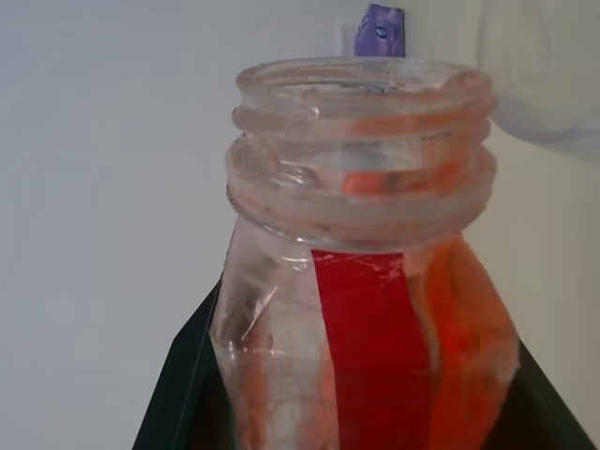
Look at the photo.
Looking at this photo, what's the depth of the point at <402, 16> in centimetres?
The depth is 60.2 centimetres.

the depth at the point at <519, 51> in centimetres?
31.4 centimetres.

How far does the camera sit from the point at <548, 398> in centimetres?
6.6 centimetres, roughly.

Determine the distance from the point at <415, 27> to the point at <521, 23>. (in centimetres)
roughly 26.0 centimetres

Estimate the real-world distance between the point at <375, 29> and the point at <402, 16>. (in centimetres)
It's about 6.6 centimetres.

Depth reading at the point at <521, 23> in centimetres?
It's 31.5 centimetres away.

Estimate how far the point at <519, 51> lies from the point at <548, 398> in the physical scene. (in centimetres)
Around 33.9 centimetres, point to point.

Depth to the point at <375, 29>, please. (in centimetres)
Maybe 57.7 centimetres.

